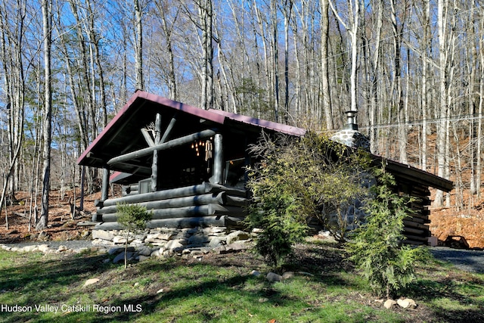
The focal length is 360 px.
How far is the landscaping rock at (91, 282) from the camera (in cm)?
649.6
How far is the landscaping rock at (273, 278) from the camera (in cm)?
547.3
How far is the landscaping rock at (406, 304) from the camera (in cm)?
431.2
